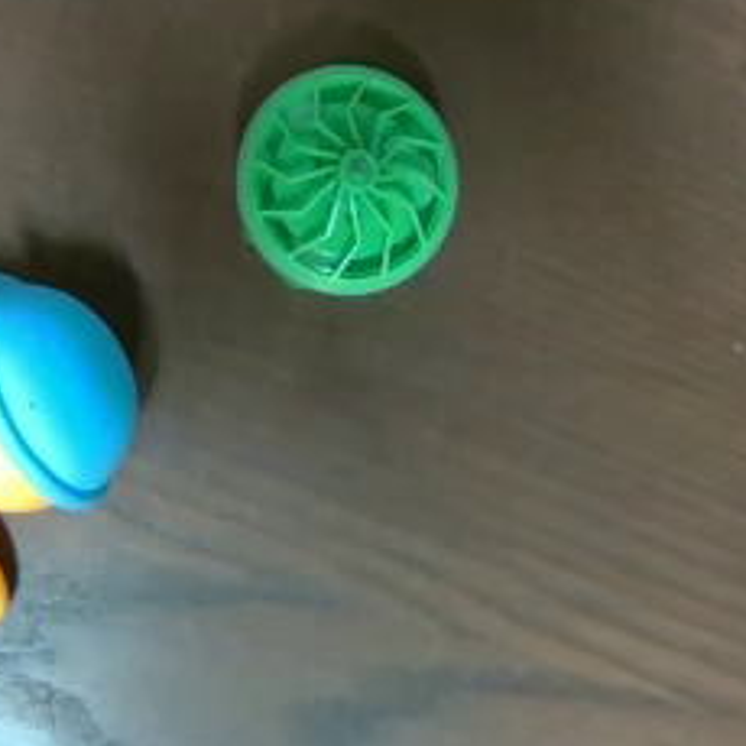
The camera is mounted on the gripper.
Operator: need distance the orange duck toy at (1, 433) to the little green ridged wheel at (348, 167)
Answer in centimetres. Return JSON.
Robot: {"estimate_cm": 9.7}
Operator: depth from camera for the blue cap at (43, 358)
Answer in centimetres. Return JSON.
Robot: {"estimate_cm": 21.6}
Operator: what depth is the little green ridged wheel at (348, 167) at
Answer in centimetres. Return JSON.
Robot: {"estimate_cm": 23.8}
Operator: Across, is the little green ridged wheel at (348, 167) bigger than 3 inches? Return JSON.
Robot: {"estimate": false}
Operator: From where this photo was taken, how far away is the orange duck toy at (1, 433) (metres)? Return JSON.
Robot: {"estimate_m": 0.213}
